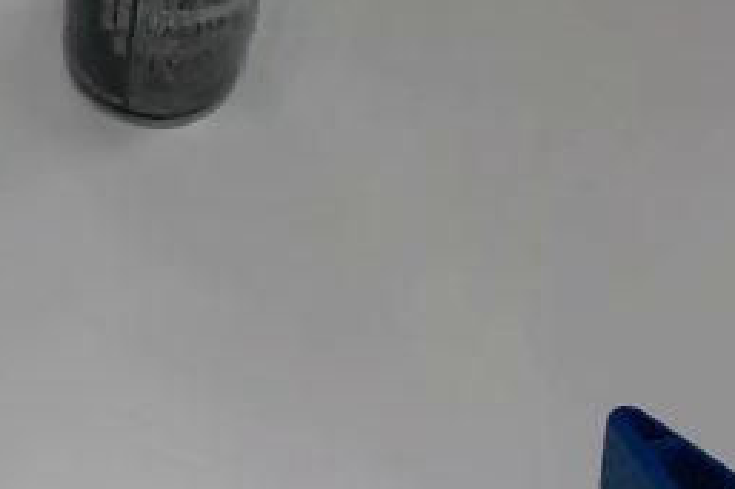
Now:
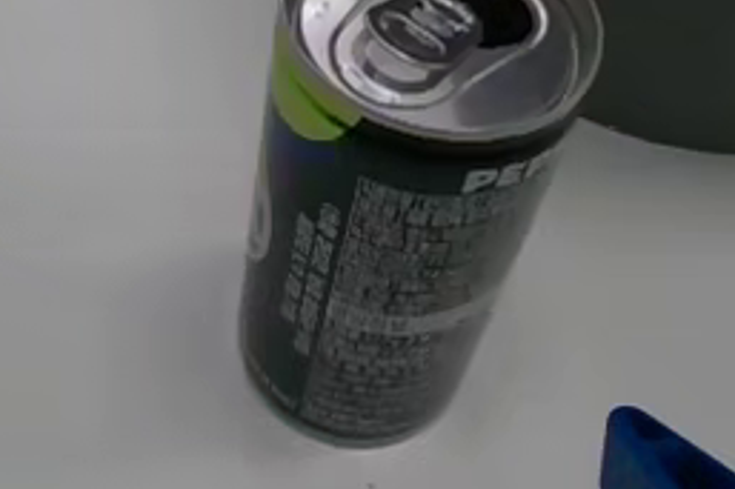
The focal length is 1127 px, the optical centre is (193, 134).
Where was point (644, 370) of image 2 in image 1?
[378, 38]
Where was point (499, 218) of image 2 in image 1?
out of view
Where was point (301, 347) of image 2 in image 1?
[120, 50]
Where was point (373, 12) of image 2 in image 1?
out of view
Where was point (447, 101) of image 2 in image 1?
out of view
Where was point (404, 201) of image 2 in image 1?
out of view
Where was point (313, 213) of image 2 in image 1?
out of view
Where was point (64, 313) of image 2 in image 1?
out of view
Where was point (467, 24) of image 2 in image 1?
out of view
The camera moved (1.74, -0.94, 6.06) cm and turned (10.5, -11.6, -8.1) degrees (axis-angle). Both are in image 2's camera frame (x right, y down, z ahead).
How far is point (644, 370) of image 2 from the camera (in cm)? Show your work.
Match in image 1: (378, 38)
Lens distortion: small
Corrected for the turn = (378, 38) rotated by (-10.5, 11.6, 8.1) degrees = (622, 291)
Shift in y = 291 - 370 = -79 px
Pixels from centre = 291 - 134 = 157 px
Depth = (focal length * move down - pixels from centre * move ahead) / shift = (1127 * (-0.94) - 157 * 6.06) / (-79) = (-1059.38 - 951.42) / (-79) = -2010.8 / (-79) = 25.5 cm
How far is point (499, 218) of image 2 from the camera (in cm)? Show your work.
Match in image 1: out of view, so can't triangulate
Depth by eye: about 18.6 cm
